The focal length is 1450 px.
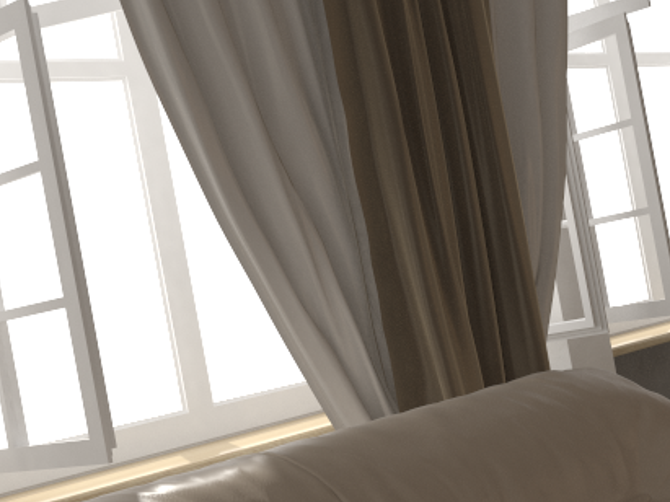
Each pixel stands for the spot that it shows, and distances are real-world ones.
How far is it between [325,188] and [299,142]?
0.37ft

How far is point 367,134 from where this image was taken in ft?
10.3

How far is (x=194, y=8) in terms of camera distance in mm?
2973

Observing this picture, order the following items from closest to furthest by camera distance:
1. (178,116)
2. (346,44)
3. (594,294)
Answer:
1. (178,116)
2. (346,44)
3. (594,294)

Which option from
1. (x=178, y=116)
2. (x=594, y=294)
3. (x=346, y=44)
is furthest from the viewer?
(x=594, y=294)

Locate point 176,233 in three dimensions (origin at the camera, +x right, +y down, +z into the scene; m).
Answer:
(-0.41, -0.05, 3.90)

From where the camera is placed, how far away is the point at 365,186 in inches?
123

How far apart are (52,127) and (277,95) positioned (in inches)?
18.5

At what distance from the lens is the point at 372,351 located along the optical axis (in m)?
3.21

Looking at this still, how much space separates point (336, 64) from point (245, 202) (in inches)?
15.0

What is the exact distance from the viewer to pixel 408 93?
3227 millimetres

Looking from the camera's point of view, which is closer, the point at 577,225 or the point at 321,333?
the point at 321,333

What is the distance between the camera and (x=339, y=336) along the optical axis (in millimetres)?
3106

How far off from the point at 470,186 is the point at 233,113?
0.62 metres

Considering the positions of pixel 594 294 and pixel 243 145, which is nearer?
pixel 243 145

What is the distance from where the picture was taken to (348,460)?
2.21 m

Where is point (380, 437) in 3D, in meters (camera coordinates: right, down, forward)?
(0.07, 0.30, 2.31)

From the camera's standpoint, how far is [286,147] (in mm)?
3110

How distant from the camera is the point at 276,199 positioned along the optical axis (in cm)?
303

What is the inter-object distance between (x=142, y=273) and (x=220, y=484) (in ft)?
6.09

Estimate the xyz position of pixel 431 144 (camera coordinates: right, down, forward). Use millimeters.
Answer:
(219, -243, 3293)

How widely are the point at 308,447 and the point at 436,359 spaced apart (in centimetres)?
86
